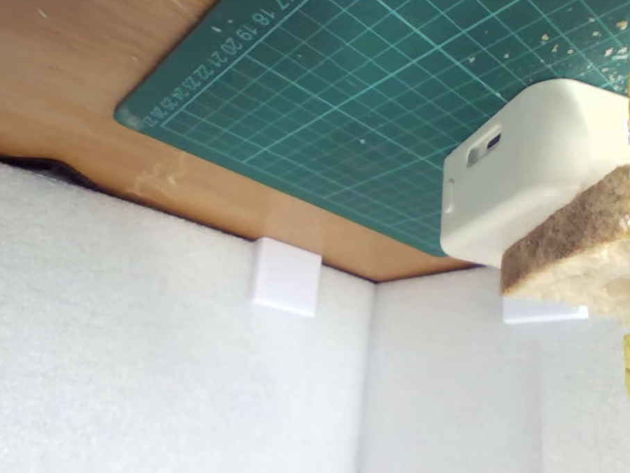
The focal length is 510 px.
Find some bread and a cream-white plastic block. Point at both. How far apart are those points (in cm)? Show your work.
Bread: pixel (613, 257), depth ≈ 22.8 cm
Cream-white plastic block: pixel (287, 264), depth ≈ 52.8 cm
Offset in the image plane ≈ 18.1 cm
Depth offset = 52.8 - 22.8 = 30.0 cm
Total distance = sqrt(offset in the image plane^2 + depth offset^2) = sqrt(18.1^2 + 30.0^2) = 35.0 cm
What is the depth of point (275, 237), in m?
0.510
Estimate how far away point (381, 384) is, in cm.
56.1
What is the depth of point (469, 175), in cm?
29.0
